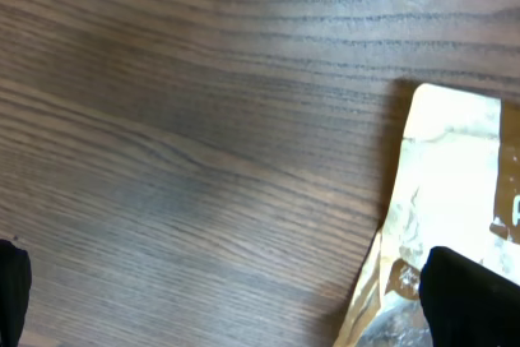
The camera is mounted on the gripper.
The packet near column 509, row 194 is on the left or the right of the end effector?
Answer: Right
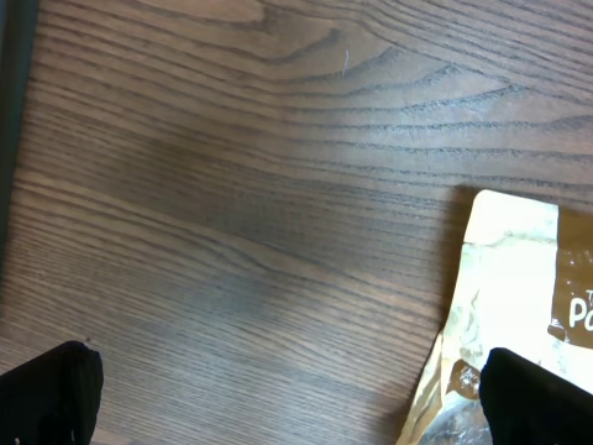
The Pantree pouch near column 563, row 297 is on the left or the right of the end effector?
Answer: Right
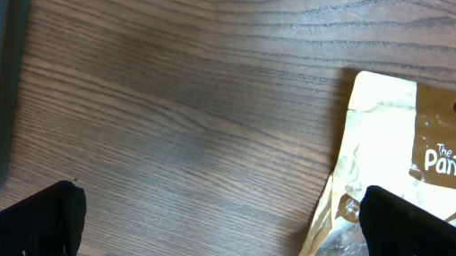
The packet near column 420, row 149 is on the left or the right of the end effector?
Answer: Right
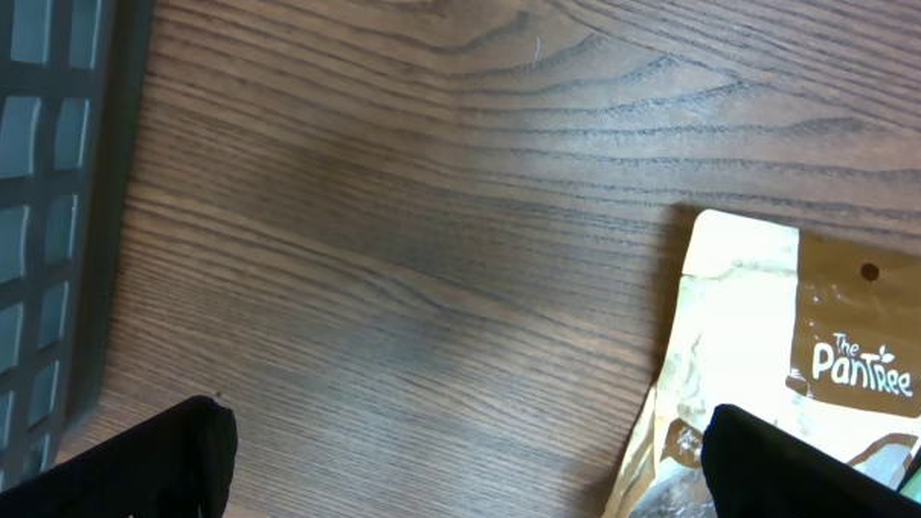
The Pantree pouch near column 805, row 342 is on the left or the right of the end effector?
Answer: Right
